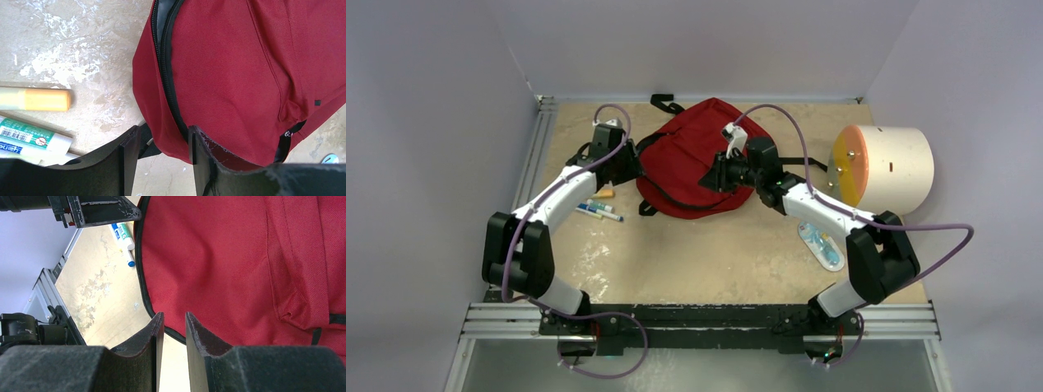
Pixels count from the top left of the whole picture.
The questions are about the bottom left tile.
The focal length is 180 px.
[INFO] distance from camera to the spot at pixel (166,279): 229 millimeters.
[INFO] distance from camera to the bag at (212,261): 244 millimeters.
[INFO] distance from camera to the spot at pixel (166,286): 227 millimeters.
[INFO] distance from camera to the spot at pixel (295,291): 196 millimeters.
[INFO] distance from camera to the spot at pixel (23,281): 609 millimeters.
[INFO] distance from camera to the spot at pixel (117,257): 428 millimeters.
